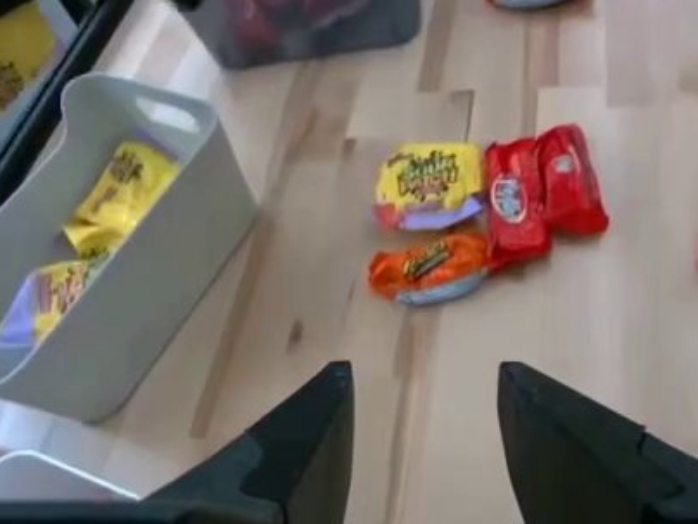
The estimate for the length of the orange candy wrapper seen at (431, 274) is 3 inches.
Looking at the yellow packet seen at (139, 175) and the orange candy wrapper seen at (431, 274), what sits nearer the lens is the orange candy wrapper.
